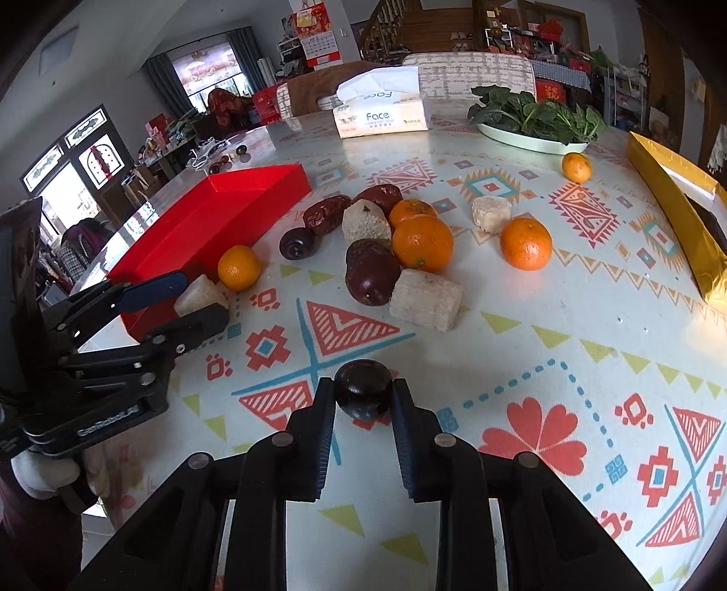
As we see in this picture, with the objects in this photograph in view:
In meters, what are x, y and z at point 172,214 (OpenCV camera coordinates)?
(-0.294, -0.157, 0.348)

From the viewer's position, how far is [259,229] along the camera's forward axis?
9.84 inches

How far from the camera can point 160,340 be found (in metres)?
0.113

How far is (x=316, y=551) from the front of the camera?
92 millimetres

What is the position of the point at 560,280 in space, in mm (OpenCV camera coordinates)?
(128, -21, 143)

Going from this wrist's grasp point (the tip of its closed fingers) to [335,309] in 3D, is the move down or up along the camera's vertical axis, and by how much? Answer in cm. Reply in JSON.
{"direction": "up", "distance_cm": 3.9}

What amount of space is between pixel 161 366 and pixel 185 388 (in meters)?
0.075

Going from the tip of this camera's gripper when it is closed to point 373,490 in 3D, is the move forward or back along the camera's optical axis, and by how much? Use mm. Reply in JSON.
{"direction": "back", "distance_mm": 23}

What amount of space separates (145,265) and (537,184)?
0.501m

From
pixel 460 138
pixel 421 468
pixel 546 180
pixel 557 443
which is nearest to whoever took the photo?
pixel 421 468

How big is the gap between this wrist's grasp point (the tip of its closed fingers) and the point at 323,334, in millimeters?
49

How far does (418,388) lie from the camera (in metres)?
0.131

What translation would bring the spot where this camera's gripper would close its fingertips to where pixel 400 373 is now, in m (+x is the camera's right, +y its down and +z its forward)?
(0.020, -0.006, 0.009)

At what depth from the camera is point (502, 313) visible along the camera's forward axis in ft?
0.467

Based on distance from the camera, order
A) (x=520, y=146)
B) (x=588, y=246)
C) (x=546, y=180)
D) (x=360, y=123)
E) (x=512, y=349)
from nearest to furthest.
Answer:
(x=512, y=349) < (x=588, y=246) < (x=546, y=180) < (x=520, y=146) < (x=360, y=123)

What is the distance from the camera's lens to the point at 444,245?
0.151 metres

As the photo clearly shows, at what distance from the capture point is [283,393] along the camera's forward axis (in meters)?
0.148

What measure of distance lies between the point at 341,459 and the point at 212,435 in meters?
0.083

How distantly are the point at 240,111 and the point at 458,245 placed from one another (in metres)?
3.924

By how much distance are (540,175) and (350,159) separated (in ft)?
0.763

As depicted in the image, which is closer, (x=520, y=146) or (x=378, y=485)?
(x=378, y=485)

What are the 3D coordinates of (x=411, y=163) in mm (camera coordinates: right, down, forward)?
(59, -168, 276)

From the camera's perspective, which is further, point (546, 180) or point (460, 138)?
point (460, 138)

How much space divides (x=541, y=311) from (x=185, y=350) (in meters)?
0.197

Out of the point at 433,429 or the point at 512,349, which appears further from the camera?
the point at 512,349

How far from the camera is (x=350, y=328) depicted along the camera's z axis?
163 mm

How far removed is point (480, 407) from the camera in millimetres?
116
